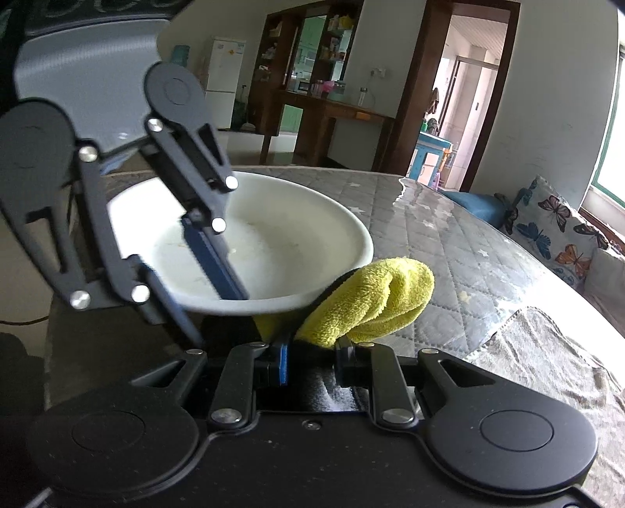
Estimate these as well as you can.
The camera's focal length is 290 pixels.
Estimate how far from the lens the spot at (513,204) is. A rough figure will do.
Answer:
Estimated at 56 in.
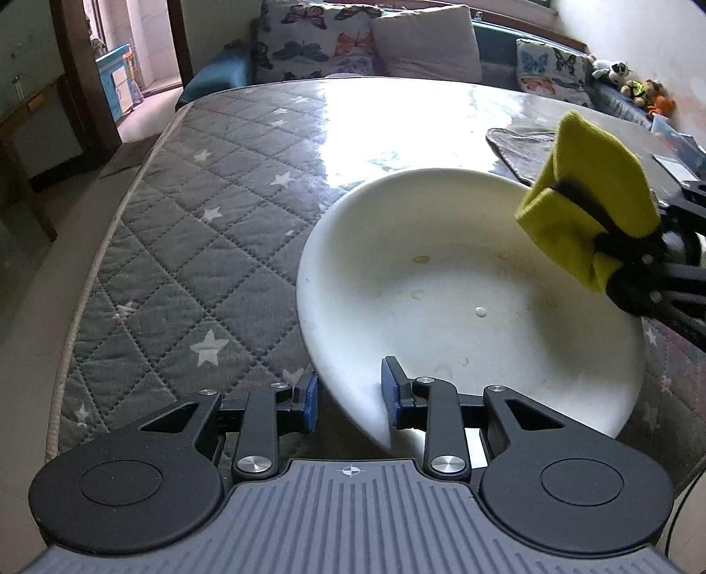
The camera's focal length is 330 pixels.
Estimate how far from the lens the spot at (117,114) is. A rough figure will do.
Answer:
Estimated at 81 in.
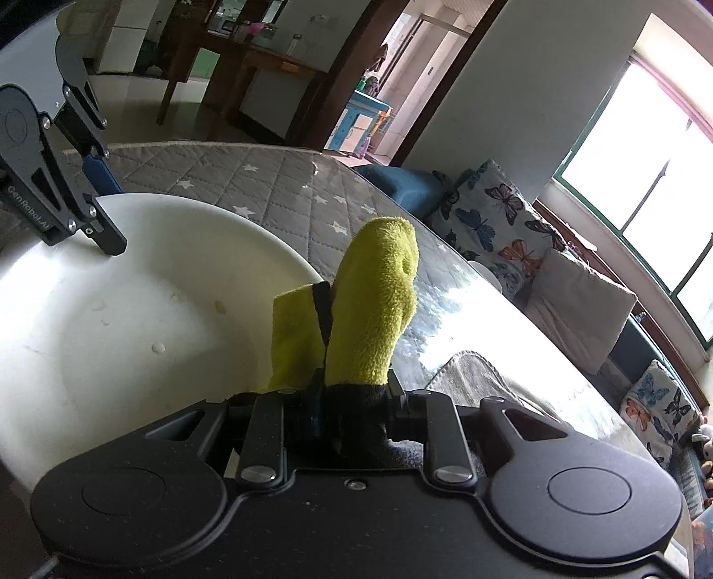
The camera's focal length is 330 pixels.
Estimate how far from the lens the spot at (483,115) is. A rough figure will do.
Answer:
Estimated at 64 in.
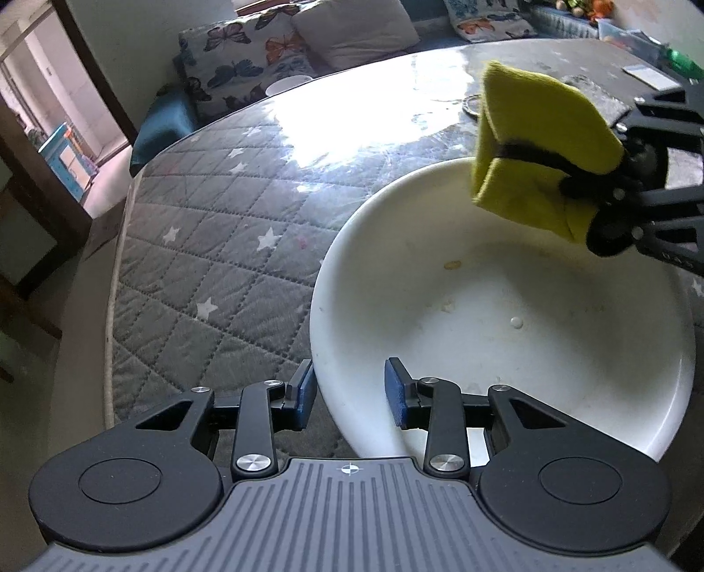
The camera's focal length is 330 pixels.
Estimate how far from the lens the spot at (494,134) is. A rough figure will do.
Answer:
Estimated at 7 in.
